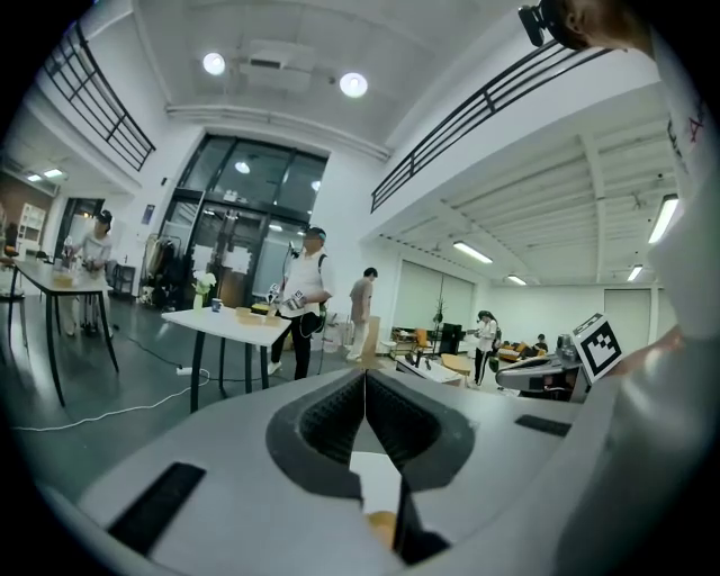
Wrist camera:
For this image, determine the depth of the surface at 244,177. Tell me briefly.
Roughly 3.0m.

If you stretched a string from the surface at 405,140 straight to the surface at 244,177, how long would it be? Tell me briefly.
About 3.8m, straight-line.

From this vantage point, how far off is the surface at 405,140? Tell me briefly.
3.1m from the camera.

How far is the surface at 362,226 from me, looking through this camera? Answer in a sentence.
I'd estimate 3.7m.

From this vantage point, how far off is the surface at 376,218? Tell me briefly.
Approximately 3.0m.

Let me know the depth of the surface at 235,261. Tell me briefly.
3.0m from the camera.

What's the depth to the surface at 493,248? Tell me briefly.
About 3.0m from the camera.

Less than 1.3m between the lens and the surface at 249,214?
No.

